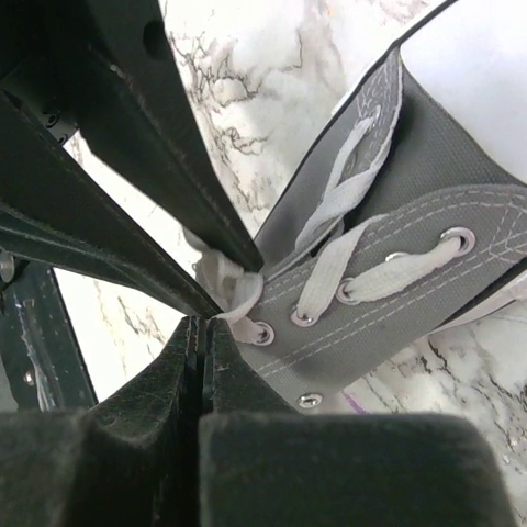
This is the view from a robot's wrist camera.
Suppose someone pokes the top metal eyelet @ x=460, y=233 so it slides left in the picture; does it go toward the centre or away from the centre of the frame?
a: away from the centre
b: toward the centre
b: toward the centre

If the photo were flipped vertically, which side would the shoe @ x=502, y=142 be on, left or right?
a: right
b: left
a: right

